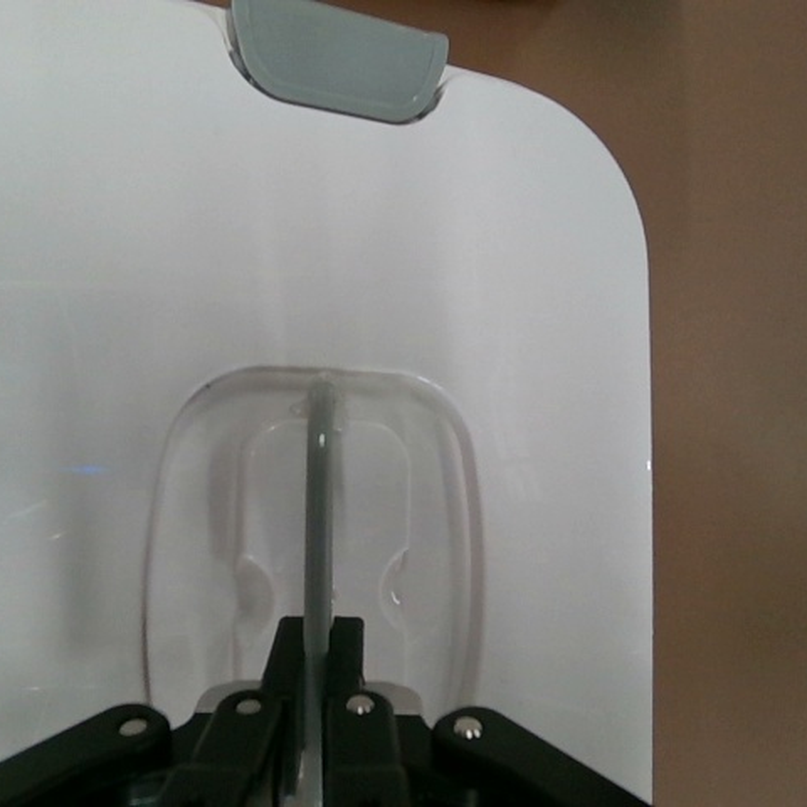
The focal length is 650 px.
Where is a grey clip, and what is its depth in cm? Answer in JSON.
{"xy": [315, 54], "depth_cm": 22.2}
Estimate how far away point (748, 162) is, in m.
0.419
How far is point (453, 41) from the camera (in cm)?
34.4
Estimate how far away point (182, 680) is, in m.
0.197
